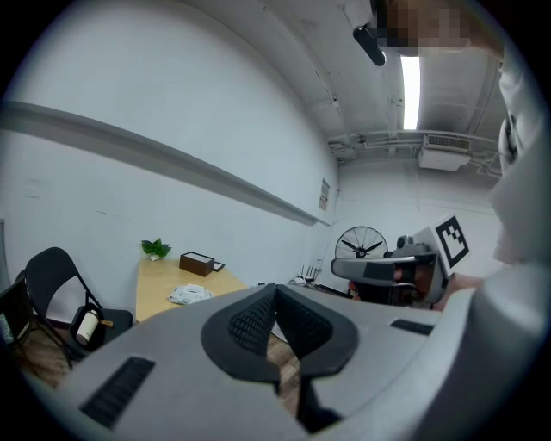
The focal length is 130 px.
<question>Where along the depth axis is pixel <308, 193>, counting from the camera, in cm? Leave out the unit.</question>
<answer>194.0</answer>
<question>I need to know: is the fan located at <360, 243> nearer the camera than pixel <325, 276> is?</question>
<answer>Yes.</answer>
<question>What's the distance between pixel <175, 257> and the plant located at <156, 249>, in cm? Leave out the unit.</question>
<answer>18.1</answer>
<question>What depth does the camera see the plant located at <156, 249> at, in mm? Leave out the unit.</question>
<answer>694</answer>
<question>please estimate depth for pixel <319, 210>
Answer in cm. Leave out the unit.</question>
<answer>230.1</answer>
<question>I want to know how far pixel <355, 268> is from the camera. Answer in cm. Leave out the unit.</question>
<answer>12.7</answer>
